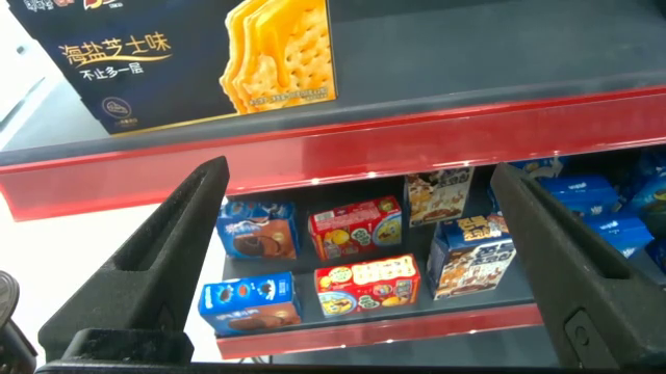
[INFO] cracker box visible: True
